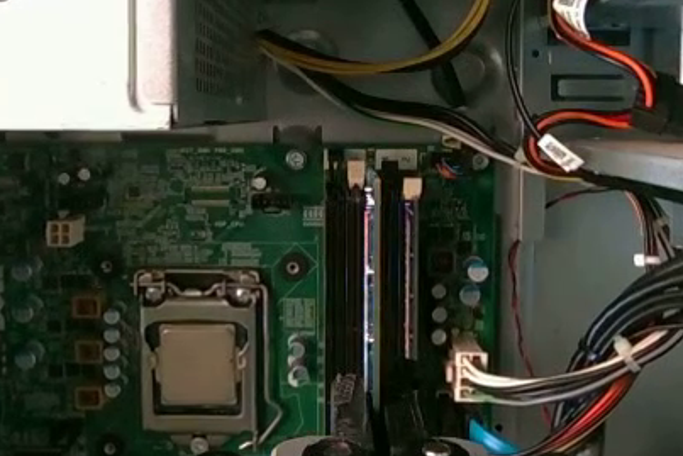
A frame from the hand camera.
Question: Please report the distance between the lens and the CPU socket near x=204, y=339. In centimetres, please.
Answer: 26 cm.

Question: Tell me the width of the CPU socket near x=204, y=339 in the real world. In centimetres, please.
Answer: 5 cm.

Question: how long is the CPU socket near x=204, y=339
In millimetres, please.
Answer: 65 mm.

